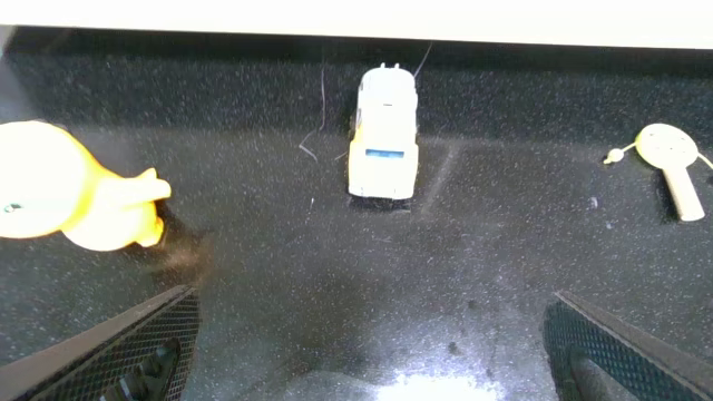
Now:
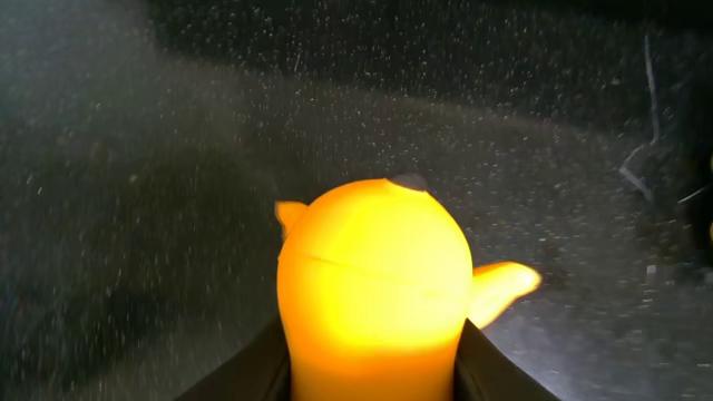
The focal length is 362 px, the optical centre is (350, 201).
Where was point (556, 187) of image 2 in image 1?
[257, 162]
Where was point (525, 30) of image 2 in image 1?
[247, 76]
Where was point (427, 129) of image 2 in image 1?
[177, 140]
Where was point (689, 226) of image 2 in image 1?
[337, 172]
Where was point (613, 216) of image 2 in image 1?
[292, 173]
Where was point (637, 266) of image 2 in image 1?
[304, 199]
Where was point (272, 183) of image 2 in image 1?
hidden
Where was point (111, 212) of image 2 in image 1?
out of view
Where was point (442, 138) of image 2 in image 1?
[187, 144]
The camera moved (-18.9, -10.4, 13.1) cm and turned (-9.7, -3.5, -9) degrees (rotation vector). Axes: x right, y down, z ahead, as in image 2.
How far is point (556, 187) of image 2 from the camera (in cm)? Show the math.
In image 1: (257, 162)
Lens distortion: small
With the camera's turn undone = (257, 162) rotated by (9.7, 3.5, 9) degrees = (290, 87)
Parallax in x = 290 - 556 = -266 px
Pixels from centre = 290 - 350 = -60 px
Depth = (focal length · move right - pixels from centre · move ahead) / parallax = (362 · (-18.9) - (-60) · 13.1) / (-266) = (-6841.8 - (-786)) / (-266) = -6055.8 / (-266) = 22.8 cm
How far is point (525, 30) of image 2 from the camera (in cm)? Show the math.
In image 1: (247, 76)
Lens distortion: small
With the camera's turn undone = (247, 76) rotated by (9.7, 3.5, 9) degrees = (290, -9)
Parallax in x = 290 - 525 = -235 px
Pixels from centre = 290 - 350 = -60 px
Depth = (focal length · move right - pixels from centre · move ahead) / parallax = (362 · (-18.9) - (-60) · 13.1) / (-235) = (-6841.8 - (-786)) / (-235) = -6055.8 / (-235) = 25.8 cm
